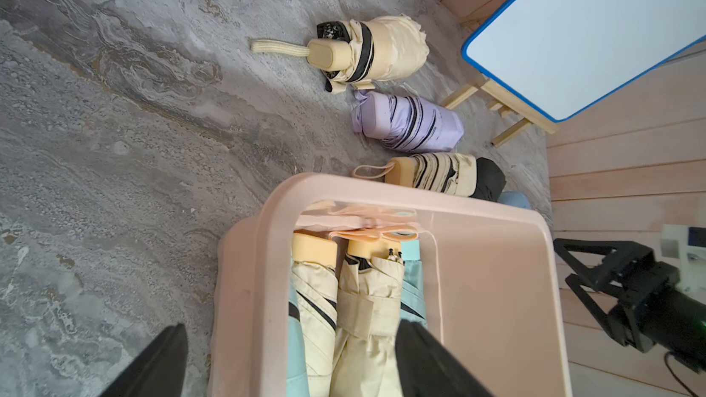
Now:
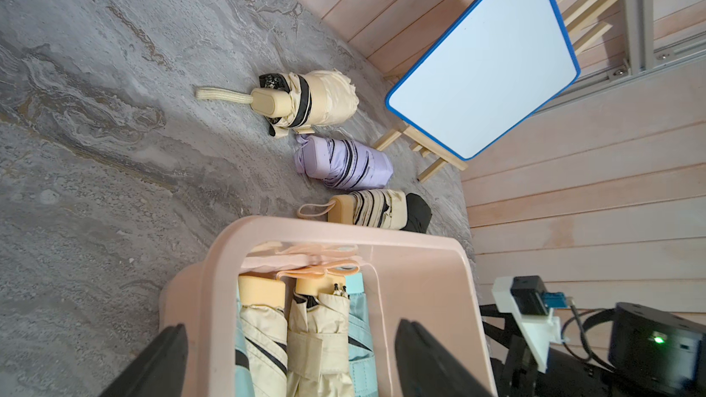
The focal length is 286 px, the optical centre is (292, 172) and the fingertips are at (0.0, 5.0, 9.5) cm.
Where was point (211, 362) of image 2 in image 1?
[266, 312]
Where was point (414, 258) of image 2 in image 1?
[481, 229]
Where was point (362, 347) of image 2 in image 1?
[414, 314]
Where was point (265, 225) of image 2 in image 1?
[319, 183]
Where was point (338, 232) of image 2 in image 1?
[397, 195]
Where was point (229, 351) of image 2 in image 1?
[282, 304]
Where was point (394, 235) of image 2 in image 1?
[460, 203]
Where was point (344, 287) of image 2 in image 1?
[400, 253]
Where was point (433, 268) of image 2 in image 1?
[503, 241]
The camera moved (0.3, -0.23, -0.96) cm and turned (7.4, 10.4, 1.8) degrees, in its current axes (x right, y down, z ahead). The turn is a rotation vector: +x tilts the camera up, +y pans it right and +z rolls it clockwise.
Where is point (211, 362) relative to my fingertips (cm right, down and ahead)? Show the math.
In image 1: (266, 312)
Lens distortion: small
With the camera's turn undone = (266, 312) rotated by (-7.4, -10.4, -1.8) degrees = (213, 369)
Disparity in y = 369 - 362 = 7 px, too small to triangulate
Depth by eye ~ 10.6 cm
Right of the camera ~ -3.0 cm
Down from the camera ~ 6.6 cm
Offset = (right, down, depth) - fingertips = (-3.0, 6.6, 10.6) - (0.0, 5.0, 9.5) = (-3.0, 1.6, 1.1) cm
Is that point where the fingertips would close? no
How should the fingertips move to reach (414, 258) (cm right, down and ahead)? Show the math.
In image 1: (481, 229)
Lens distortion: small
With the camera's turn undone = (481, 229) rotated by (-7.4, -10.4, -1.8) degrees = (420, 256)
Disparity in x = 420 - 414 = 6 px, too small to triangulate
Depth by eye ~ 29.4 cm
Right of the camera ~ 12.6 cm
Down from the camera ~ 8.3 cm
Offset = (right, down, depth) - fingertips = (12.6, 8.3, 29.4) - (0.0, 5.0, 9.5) = (12.6, 3.3, 19.9) cm
Is that point where the fingertips would close? no
